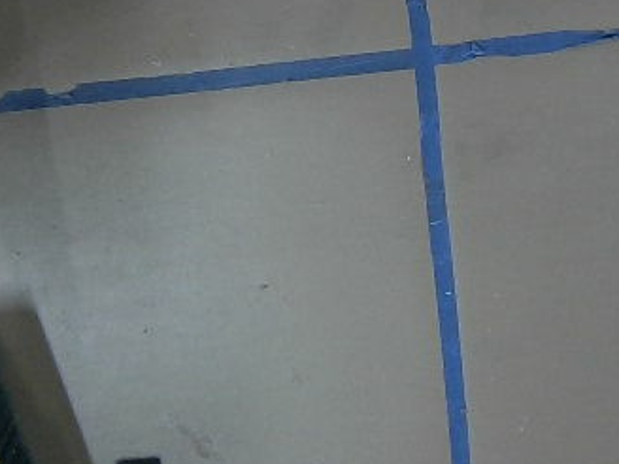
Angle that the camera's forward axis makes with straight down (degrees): 15
